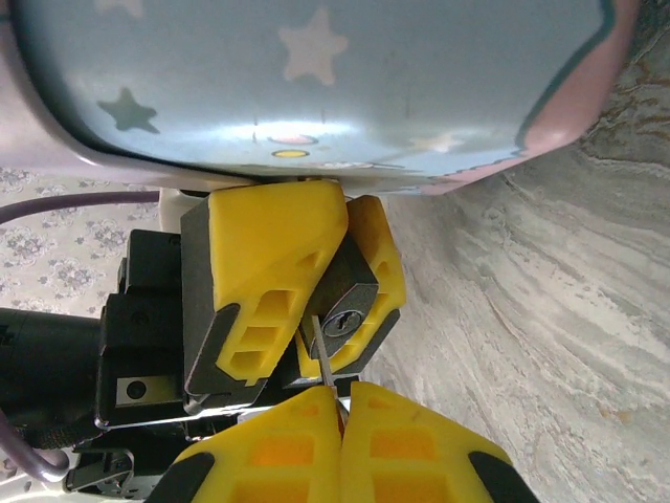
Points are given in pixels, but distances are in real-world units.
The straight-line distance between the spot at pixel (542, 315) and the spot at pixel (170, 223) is 0.156 m.
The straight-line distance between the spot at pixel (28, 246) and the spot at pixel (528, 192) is 0.749 m.
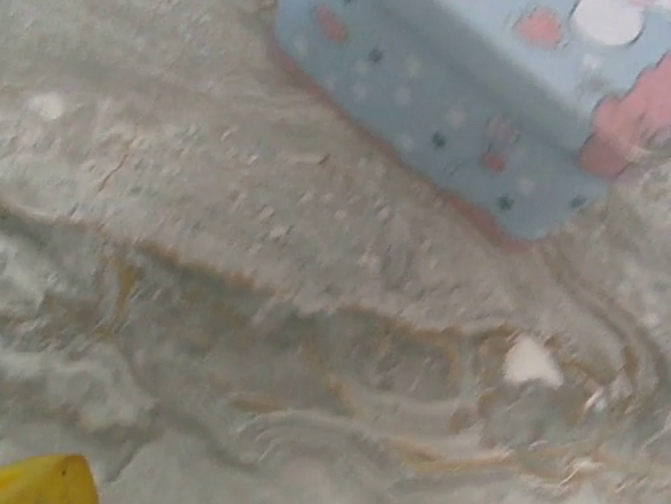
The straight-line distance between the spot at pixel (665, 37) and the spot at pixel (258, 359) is 0.155 m.
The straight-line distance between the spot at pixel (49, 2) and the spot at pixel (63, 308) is 0.109 m.
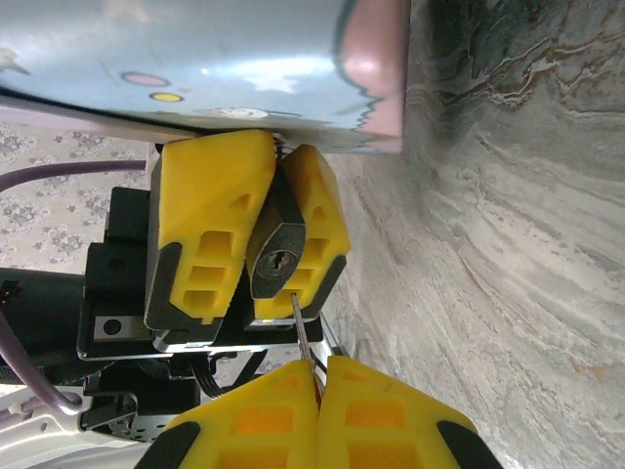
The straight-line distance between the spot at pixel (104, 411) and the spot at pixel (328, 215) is 0.201 m.
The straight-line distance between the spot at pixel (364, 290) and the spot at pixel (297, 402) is 0.288 m.
